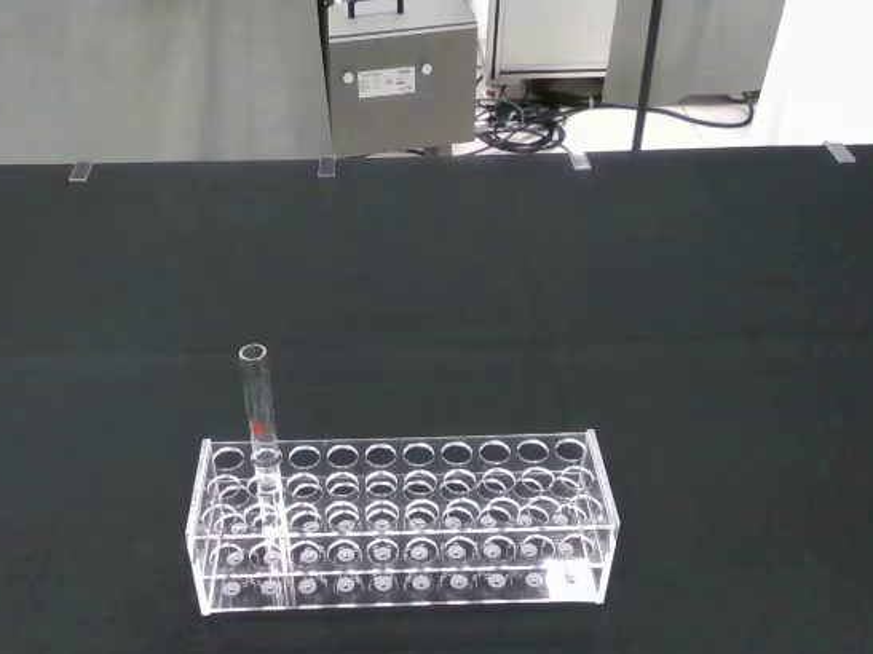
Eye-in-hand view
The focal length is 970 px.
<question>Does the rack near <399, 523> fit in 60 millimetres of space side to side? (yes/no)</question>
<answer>No.</answer>
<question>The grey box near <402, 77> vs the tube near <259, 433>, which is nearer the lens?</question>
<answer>The tube.</answer>
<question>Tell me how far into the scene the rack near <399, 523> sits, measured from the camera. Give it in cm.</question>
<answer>60.4 centimetres.</answer>
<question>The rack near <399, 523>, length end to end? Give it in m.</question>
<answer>0.250 metres.</answer>
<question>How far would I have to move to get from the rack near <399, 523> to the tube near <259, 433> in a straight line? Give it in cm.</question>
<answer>10.4 centimetres.</answer>
